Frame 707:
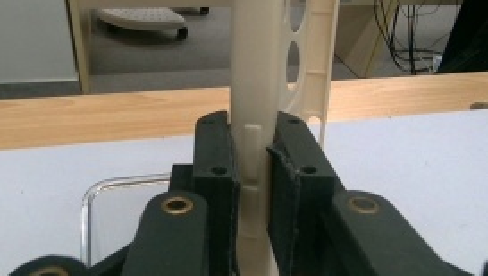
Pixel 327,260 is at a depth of 7.0 centimetres.
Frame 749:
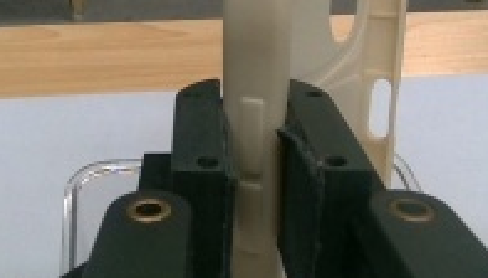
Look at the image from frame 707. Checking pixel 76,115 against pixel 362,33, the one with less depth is pixel 76,115.
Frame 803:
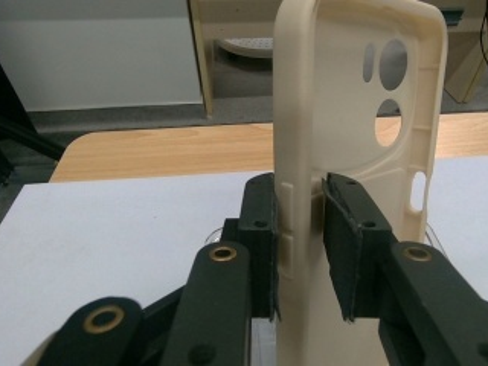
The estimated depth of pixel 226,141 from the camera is 34.6 centimetres.
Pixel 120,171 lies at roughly 32.0 centimetres from the camera.
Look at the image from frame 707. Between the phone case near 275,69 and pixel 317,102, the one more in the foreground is the phone case near 275,69.
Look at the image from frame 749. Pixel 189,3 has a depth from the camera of 147.1 centimetres.
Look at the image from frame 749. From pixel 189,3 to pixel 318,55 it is 139.7 centimetres.
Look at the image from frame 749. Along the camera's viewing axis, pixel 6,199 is 23.0 centimetres out.
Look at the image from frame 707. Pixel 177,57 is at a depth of 167.5 centimetres.
